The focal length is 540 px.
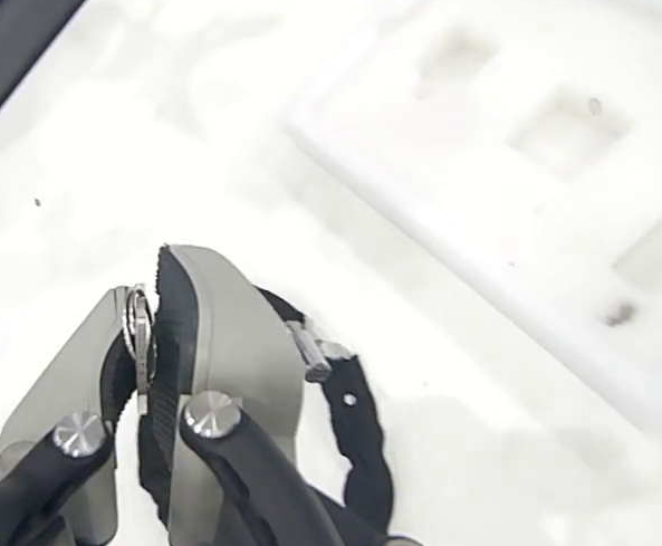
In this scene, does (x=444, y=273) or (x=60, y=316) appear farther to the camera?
(x=60, y=316)

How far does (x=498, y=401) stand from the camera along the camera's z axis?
362mm

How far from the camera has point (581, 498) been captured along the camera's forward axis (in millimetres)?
335

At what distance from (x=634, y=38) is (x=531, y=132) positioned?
7.9 cm

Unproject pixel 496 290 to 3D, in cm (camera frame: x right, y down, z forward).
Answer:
(9.3, 1.0, 35.0)

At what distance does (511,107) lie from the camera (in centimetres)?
38.8

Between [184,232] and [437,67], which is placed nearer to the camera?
[437,67]

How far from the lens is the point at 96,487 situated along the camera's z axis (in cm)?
7.5

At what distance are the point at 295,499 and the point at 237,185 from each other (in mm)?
411

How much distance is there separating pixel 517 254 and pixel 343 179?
0.423 ft

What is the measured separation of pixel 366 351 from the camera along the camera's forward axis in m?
0.39

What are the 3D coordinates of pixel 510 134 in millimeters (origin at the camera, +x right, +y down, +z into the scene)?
(111, -89, 383)

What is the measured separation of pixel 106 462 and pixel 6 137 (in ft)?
2.16

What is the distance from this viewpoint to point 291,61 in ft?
1.60

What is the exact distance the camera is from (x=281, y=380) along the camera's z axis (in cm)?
10.2

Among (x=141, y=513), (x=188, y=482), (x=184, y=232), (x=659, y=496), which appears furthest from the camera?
(x=184, y=232)

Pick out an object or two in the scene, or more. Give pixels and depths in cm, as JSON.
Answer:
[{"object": "small metal key", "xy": [138, 329], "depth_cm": 10.6}, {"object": "lock", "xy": [352, 414], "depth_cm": 36.5}]

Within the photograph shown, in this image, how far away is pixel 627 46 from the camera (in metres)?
0.38
